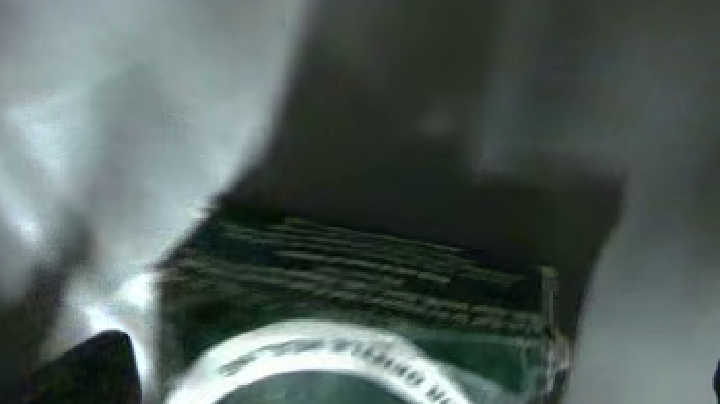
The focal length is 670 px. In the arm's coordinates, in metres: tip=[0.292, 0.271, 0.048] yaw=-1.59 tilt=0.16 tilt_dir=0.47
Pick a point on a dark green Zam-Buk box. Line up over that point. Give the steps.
Dark green Zam-Buk box: at (357, 363)
Going straight down, the gripper lands at: (417, 350)
Error right in the image ≈ -0.009 m
Error up in the image ≈ -0.003 m
Image right, in the arm's axes = (cos(yaw), sin(yaw)) = (cos(-1.59), sin(-1.59)) = (-0.019, -1.000)
Image up, in the arm's axes = (-sin(yaw), cos(yaw)) = (1.000, -0.019)
Move = error right · image right + error up · image up = -0.009 · (-0.019, -1.000) + (-0.003) · (1.000, -0.019) = (-0.003, 0.009) m
New position = tip + move = (0.292, 0.271) + (-0.003, 0.009) = (0.289, 0.280) m
Distance to move = √((-0.003)² + 0.009²) = 0.009 m
Lined up before the move (within 0.02 m)? 0.009 < 0.02, so yes
